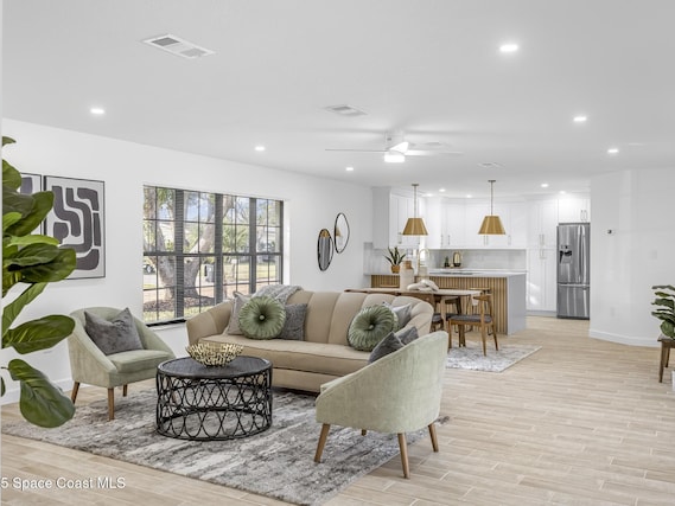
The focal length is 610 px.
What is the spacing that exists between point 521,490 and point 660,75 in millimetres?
2709

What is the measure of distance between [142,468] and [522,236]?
405 inches

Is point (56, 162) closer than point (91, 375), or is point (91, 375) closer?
point (91, 375)

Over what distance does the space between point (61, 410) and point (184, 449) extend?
265cm

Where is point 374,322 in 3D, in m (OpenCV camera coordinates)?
(0.31, 0.60, 5.24)

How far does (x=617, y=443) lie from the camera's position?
13.7 feet

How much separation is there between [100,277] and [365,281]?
5.55 m

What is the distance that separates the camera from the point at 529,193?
1209 cm

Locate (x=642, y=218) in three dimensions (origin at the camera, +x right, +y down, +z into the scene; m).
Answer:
(4.25, -0.48, 8.53)

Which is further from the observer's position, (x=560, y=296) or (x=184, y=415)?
(x=560, y=296)

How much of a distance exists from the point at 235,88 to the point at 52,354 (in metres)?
3.05

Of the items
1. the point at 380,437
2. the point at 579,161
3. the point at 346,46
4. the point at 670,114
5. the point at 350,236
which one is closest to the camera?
the point at 346,46

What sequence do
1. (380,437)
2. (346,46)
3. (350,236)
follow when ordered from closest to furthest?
(346,46) < (380,437) < (350,236)

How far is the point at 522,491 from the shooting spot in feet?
10.9

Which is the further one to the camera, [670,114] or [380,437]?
[670,114]

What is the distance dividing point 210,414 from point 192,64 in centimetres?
264

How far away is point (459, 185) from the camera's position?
10.6 m

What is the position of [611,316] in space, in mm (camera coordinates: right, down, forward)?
(3983, 931, 8895)

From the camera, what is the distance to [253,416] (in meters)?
4.46

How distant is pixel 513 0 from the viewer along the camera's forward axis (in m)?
2.75

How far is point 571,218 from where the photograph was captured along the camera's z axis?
12.0m

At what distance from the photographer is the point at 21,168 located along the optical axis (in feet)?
17.7

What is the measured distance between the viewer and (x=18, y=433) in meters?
4.37
